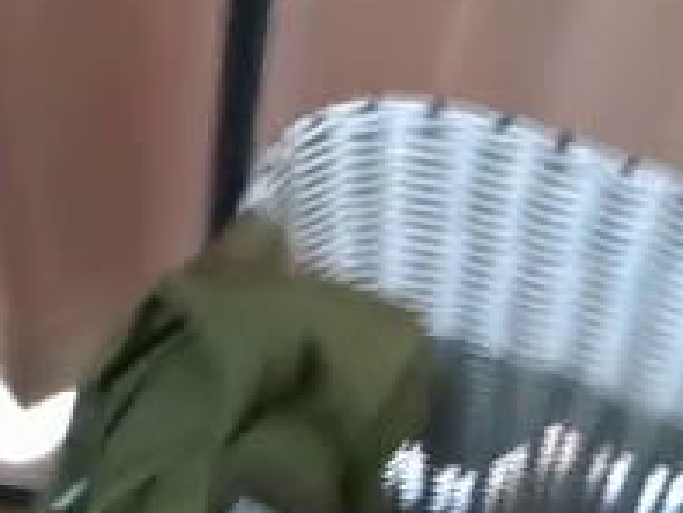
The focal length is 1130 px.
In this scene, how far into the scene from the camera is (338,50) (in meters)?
0.691

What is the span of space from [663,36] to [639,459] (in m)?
0.251

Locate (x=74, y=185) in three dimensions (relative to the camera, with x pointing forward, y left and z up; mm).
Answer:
(800, 190, 51)

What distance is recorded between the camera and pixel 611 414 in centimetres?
65.1

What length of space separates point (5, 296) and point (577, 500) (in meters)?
0.457

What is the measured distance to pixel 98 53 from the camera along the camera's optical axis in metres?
0.719

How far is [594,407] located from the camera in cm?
65.5

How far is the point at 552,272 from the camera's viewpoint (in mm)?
624

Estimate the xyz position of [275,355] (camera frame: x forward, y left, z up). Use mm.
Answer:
(375, 22, -32)

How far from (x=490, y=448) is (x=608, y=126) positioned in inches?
8.55

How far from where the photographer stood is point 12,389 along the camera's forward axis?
931mm

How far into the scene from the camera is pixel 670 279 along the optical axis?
587 millimetres

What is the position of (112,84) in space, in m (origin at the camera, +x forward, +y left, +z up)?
(0.739, 0.152, 0.114)

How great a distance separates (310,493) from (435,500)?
14.43 inches

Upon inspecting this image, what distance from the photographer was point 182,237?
850mm

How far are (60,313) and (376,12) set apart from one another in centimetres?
38.3

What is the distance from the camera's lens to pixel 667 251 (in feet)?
1.908
